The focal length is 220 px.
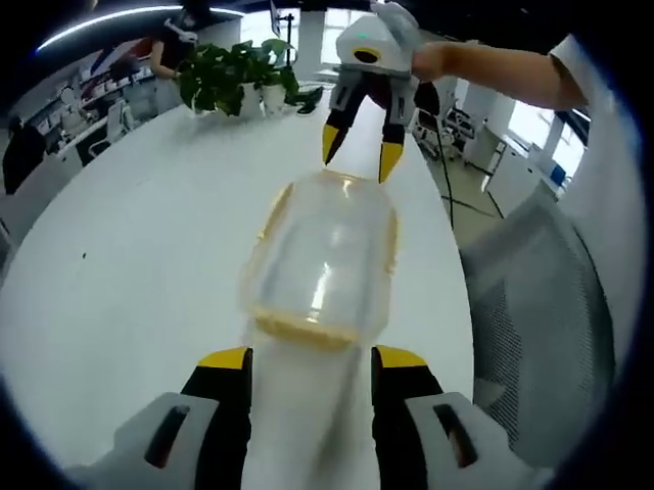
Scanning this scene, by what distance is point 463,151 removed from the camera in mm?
2573

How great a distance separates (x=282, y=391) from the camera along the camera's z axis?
6.14 inches

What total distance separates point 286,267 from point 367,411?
16.9 centimetres

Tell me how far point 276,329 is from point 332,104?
25.5 cm

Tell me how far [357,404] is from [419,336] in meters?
0.10

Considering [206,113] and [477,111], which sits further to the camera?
[477,111]

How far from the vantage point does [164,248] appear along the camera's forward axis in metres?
0.24

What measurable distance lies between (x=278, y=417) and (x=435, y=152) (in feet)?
10.49

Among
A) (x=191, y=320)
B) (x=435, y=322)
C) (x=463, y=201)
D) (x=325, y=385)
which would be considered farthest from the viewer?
(x=463, y=201)

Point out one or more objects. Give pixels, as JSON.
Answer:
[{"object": "table", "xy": [133, 266]}, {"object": "container", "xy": [322, 260]}]

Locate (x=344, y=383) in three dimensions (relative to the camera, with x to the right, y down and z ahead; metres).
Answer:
(0.020, 0.121, 0.166)

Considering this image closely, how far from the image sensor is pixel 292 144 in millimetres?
464

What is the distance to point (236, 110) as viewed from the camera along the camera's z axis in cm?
52.5

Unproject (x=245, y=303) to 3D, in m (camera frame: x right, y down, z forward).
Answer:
(-0.078, 0.057, 0.207)

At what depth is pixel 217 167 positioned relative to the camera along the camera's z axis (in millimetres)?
371

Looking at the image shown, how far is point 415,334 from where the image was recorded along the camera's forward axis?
20.2cm

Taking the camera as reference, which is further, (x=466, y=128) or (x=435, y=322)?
(x=466, y=128)

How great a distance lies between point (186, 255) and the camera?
0.23 m
